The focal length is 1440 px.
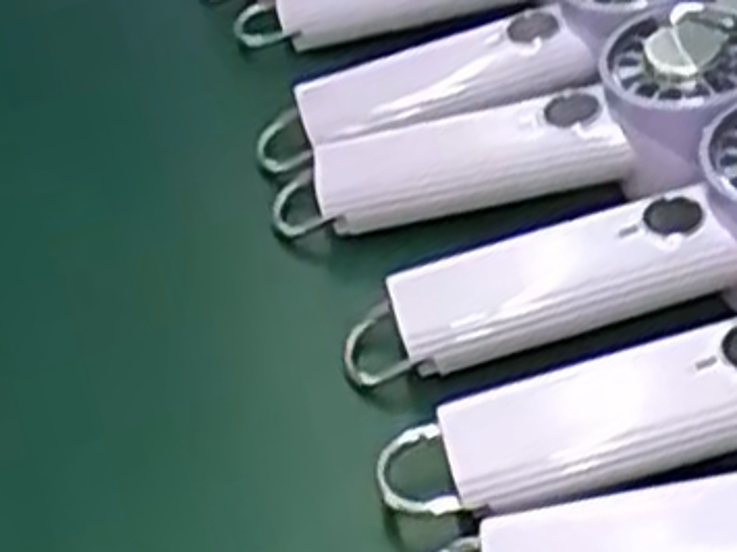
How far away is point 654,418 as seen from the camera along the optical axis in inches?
17.47

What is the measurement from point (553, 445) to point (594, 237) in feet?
0.29

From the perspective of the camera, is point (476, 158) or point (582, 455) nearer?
point (582, 455)

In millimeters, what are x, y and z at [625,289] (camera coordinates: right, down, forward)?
(88, 5, 491)

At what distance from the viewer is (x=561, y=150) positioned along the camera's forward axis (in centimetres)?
54.3

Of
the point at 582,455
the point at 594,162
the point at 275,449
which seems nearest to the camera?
the point at 582,455

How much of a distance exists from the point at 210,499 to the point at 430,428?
0.07m

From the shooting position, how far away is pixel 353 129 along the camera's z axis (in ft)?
1.90

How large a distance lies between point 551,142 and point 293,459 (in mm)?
157

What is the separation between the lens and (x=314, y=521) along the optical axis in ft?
1.56

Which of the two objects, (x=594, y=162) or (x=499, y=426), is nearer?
(x=499, y=426)

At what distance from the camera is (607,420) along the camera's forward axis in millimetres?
447

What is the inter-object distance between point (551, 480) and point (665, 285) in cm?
8.9

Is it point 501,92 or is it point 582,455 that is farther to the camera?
point 501,92

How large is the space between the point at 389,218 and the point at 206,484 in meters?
0.13

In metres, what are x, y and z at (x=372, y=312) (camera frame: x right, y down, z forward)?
(0.002, 0.013, 0.517)

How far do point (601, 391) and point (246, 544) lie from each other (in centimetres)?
12.6

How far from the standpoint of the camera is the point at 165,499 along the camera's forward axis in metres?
0.47

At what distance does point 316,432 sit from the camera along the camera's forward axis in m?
0.49

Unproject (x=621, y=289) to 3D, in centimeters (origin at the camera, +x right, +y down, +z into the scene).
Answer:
(8.7, 0.5, 49.1)

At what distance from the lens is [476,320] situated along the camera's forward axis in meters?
0.50

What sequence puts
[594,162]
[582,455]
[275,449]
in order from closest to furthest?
[582,455] < [275,449] < [594,162]

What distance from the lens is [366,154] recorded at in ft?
1.87
